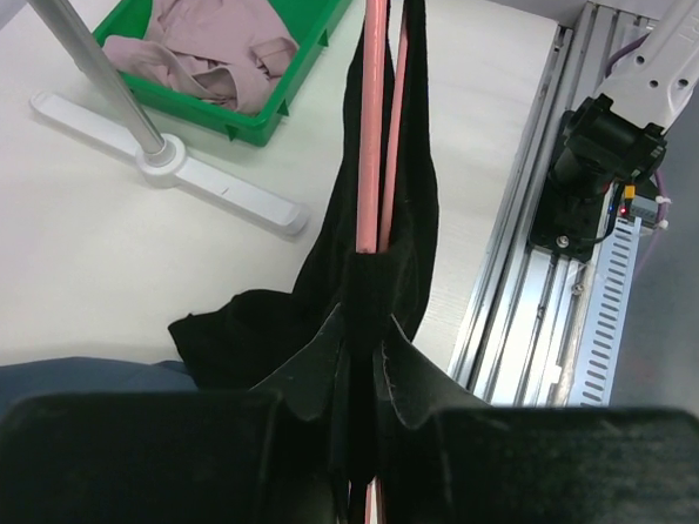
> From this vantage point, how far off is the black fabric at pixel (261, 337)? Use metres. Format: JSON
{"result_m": 0.431}
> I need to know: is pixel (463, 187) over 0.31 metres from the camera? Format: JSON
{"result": true}
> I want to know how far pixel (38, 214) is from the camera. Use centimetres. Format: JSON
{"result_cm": 52.2}
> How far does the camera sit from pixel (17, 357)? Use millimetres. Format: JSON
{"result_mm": 463}
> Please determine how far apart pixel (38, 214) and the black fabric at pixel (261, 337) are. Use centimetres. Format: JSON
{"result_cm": 31.1}
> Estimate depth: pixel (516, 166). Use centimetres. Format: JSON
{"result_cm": 54.9}
